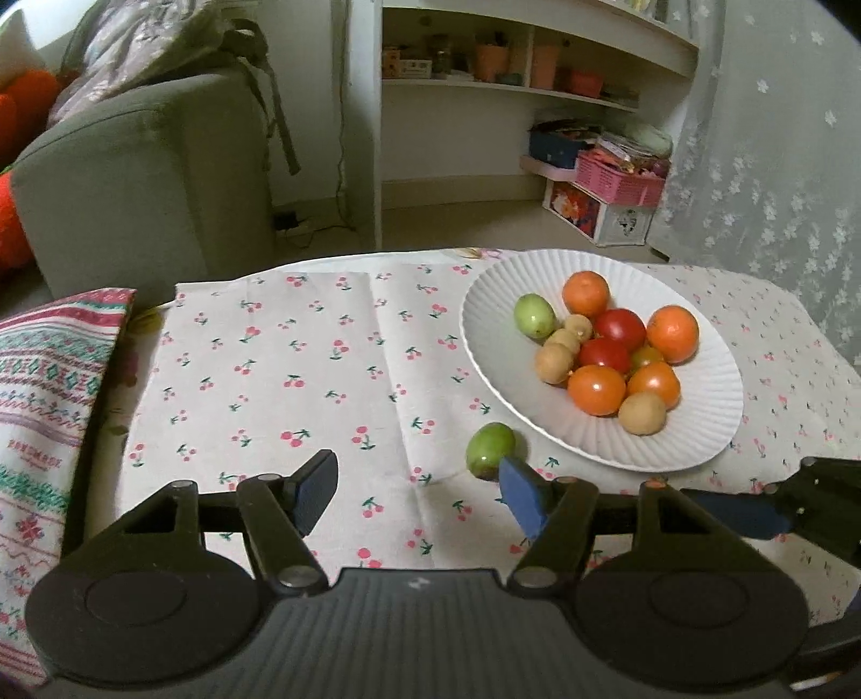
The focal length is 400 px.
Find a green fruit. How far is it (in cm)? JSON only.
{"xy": [494, 442], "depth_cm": 20.8}
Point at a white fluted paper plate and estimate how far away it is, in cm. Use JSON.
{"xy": [704, 423], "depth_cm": 20.4}
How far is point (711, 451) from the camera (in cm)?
17.7
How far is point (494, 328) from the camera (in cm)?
25.8
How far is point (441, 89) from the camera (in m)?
0.999
